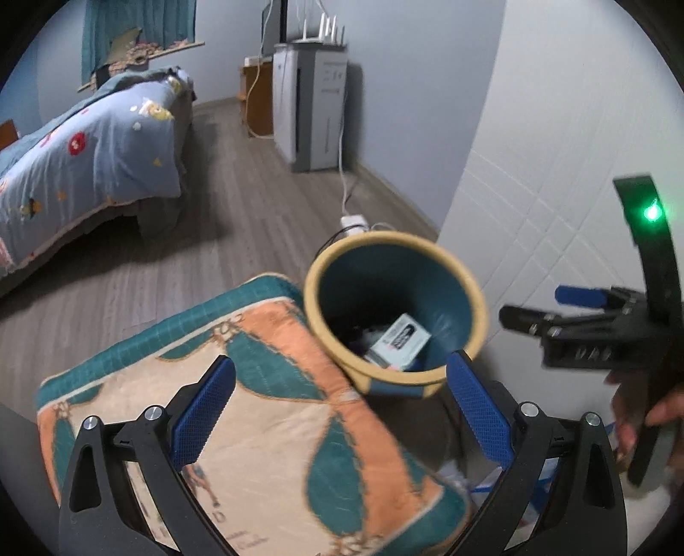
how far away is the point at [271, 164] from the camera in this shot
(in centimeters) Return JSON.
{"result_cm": 117.0}
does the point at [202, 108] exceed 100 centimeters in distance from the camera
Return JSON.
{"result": true}
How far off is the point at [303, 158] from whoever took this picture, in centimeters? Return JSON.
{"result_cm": 107.6}
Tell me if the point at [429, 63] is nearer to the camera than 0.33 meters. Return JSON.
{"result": false}
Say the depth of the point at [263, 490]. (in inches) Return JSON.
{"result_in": 7.9}
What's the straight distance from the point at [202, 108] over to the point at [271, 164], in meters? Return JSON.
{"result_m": 2.181}
